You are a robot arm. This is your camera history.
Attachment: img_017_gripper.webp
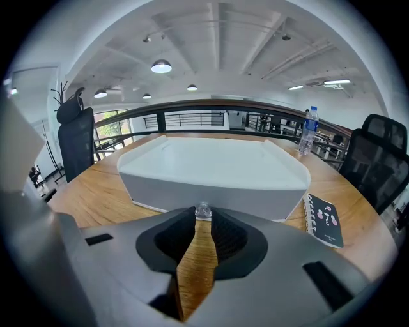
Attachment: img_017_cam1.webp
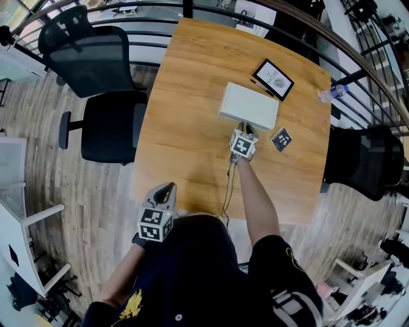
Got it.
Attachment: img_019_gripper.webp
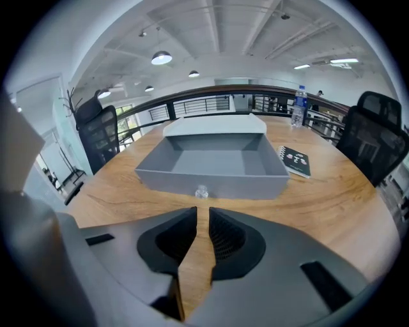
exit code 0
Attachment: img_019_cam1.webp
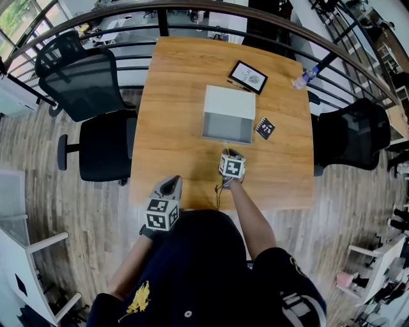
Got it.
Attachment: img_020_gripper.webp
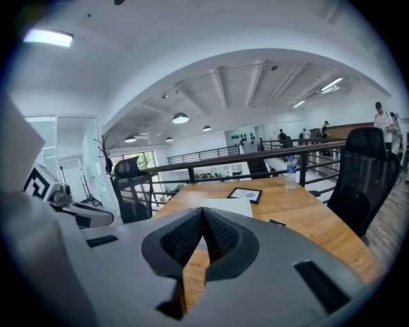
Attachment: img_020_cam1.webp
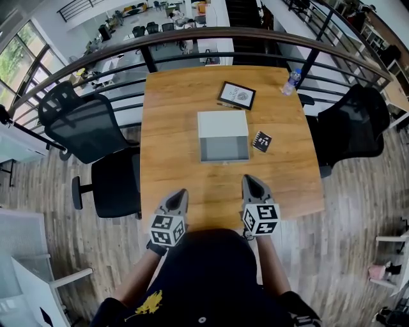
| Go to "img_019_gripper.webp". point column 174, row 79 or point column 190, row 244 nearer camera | Point column 190, row 244. |
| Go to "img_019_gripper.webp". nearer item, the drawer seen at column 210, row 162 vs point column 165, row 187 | Point column 165, row 187. |
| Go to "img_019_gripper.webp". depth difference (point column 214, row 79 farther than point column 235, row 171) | 4254 mm. |
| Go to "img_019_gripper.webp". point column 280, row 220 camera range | 103 mm. |
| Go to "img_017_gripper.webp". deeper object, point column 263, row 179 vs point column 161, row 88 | Point column 161, row 88. |
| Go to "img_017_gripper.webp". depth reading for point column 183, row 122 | 5951 mm. |
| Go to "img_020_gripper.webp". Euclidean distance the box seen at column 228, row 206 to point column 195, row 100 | 5130 mm. |
